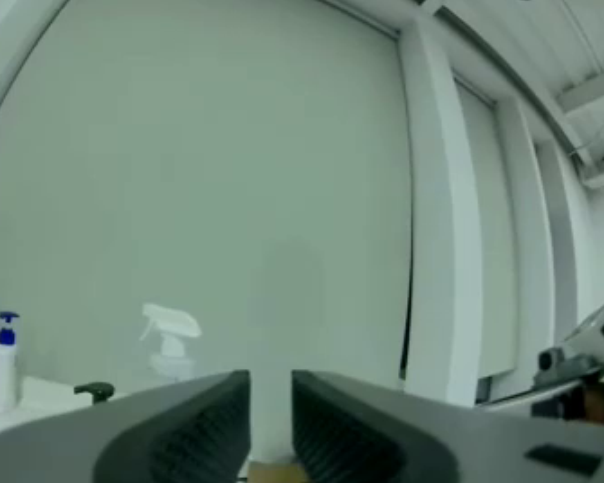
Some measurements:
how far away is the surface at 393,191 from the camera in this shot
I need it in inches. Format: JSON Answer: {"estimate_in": 42.5}
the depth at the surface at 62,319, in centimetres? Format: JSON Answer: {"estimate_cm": 50.4}
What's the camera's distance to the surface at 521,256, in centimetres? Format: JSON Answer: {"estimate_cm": 147.6}
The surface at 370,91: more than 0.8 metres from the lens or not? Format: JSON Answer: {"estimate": true}
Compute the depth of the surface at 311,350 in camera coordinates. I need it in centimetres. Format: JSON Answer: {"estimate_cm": 80.7}
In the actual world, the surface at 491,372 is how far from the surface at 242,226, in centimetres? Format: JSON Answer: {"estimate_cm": 145.8}
